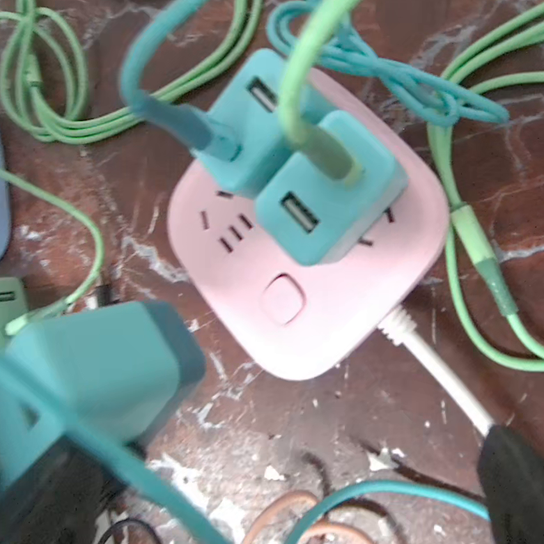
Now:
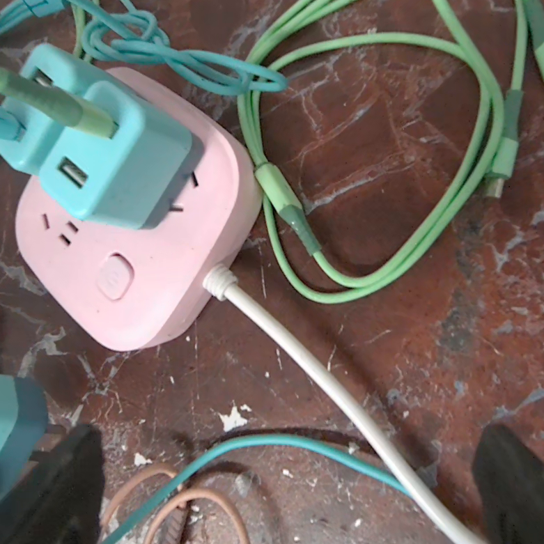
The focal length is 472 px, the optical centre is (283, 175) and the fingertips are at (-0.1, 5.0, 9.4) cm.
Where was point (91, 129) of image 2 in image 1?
[322, 168]
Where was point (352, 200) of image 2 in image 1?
out of view
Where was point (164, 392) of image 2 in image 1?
[304, 413]
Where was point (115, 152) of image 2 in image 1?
[354, 203]
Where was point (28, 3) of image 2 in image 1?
out of view
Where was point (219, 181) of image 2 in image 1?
[418, 222]
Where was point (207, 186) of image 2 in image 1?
[404, 225]
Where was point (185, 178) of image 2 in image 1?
[382, 213]
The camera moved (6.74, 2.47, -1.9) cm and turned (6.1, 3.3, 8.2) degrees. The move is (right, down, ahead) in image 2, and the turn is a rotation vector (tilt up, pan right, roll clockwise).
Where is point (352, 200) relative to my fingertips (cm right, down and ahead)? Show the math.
Match in image 1: out of view, so can't triangulate
Depth: about 19.8 cm
Right of the camera = (x - centre x) * depth / focal length = (352 - 283) * 19.8 / 472 = 2.9 cm
Down from the camera = (y - centre y) * depth / focal length = (200 - 175) * 19.8 / 472 = 1.0 cm
From the fingertips = (right, down, depth) - fingertips = (2.9, 1.0, 19.8) - (-0.1, 5.0, 9.4) = (3.0, -4.0, 10.4) cm
Between the fingers? no
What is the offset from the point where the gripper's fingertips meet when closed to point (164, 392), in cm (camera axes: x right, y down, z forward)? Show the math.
Match in image 1: (304, 413)
Lens distortion: small
Without the rotation = (304, 413) rotated by (-6.1, -3.3, -8.2) degrees = (317, 475)
Disparity in x = 317 - 164 = 153 px
Pixels from centre = 317 - 283 = 34 px
Depth = (focal length * move right - pixels from centre * move ahead) / disparity = (472 * 6.74 - 34 * (-1.9)) / 153 = (3181.28 - (-64.6)) / 153 = 3245.88 / 153 = 21.2 cm
Right of the camera: about -5.3 cm
Down from the camera: about 9.1 cm
From the fingertips = (right, down, depth) - fingertips = (-5.3, 9.1, 21.2) - (-0.1, 5.0, 9.4) = (-5.2, 4.1, 11.8) cm
Between the fingers? no
